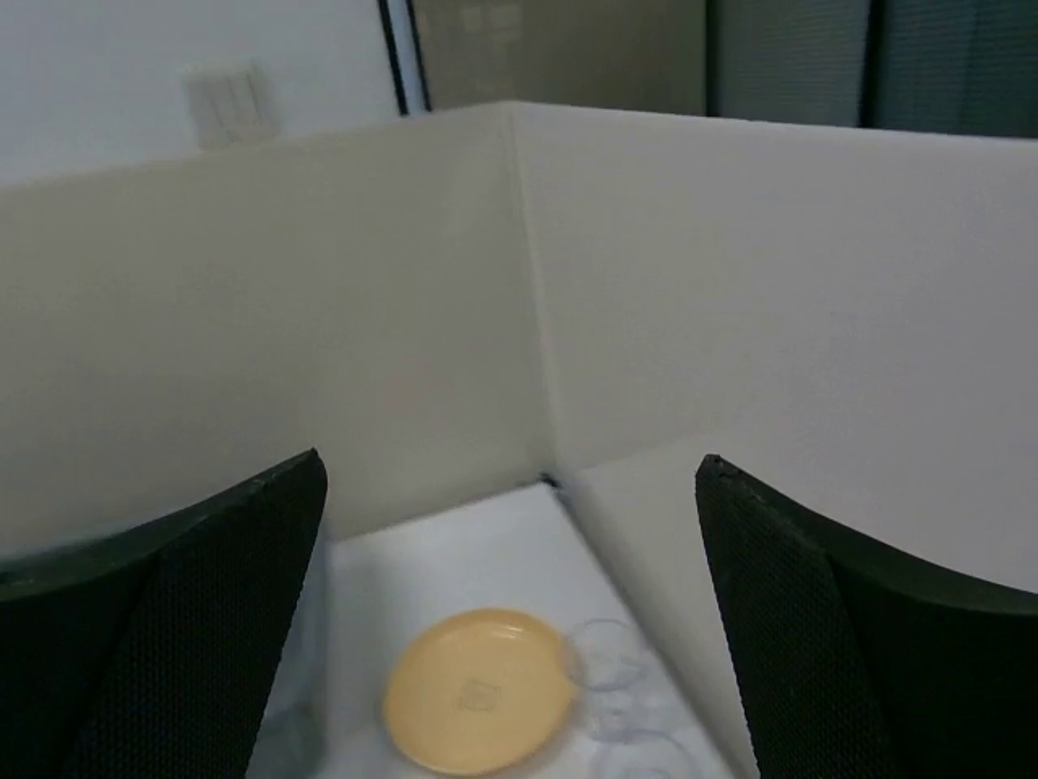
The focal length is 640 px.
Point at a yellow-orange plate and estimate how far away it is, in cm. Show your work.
Location: (480, 690)
Opposite edges: (384, 711), (565, 674)
Span in pixels = sqrt((565 - 384)^2 + (711 - 674)^2) = 185 px
Actual span: about 19.0 cm
Depth = focal length * actual span / span in pixels = 640 * 19.0 / 185 = 65.7 cm
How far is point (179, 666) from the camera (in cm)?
8.8
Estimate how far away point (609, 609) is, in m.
0.74
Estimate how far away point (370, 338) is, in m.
0.85
